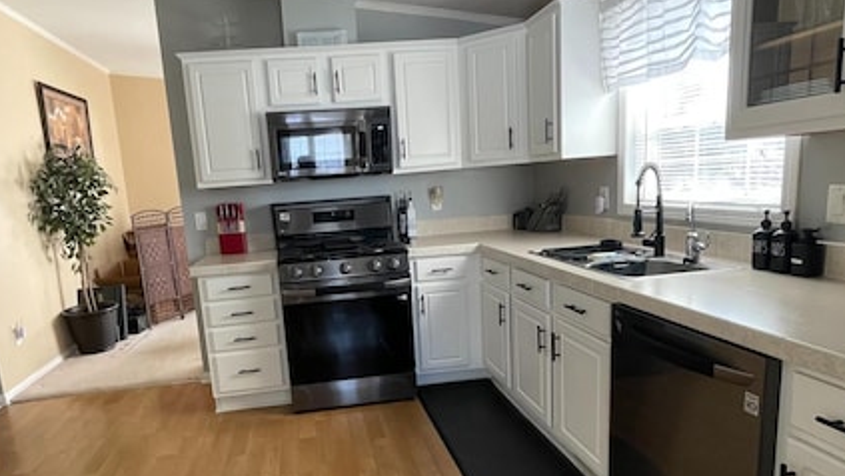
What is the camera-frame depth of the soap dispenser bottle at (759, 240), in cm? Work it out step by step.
Edge pixels: (765, 210), (758, 270)
Actual span across the line of sight: about 22.1 cm
Span in pixels = sqrt((765 - 758)^2 + (270 - 210)^2) = 60 px
Focal length: about 520 px
Distance = focal length * actual span / span in pixels = 520 * 22.1 / 60 = 191.5 cm
